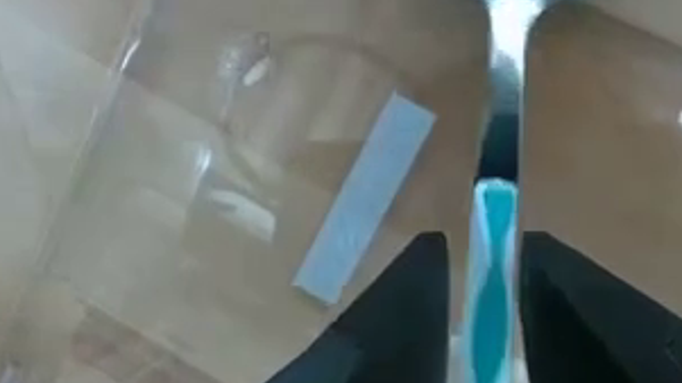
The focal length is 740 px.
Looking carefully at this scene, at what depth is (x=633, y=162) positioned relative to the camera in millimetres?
124

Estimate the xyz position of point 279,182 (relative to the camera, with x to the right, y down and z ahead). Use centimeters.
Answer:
(-1.1, -0.2, 14.2)

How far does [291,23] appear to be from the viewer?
13.8 cm

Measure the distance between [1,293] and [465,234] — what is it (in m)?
0.097

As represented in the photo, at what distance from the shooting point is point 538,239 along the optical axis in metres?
0.101

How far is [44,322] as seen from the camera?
160mm

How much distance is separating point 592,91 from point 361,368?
7.8cm

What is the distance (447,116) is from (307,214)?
0.106 ft

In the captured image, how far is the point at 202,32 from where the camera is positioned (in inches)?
5.61

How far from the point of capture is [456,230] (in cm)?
13.3

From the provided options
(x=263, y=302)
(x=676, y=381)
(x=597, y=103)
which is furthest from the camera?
(x=263, y=302)

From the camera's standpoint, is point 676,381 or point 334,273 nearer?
point 676,381

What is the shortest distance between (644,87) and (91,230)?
0.359 ft

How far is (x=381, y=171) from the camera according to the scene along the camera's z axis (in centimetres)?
13.6

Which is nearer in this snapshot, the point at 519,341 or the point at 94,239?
the point at 519,341

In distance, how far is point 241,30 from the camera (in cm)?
14.0

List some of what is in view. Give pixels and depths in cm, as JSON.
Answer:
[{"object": "teal-handled spoon", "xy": [506, 14], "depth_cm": 11.7}]

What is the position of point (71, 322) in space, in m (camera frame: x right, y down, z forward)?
(-0.054, 0.026, 0.158)
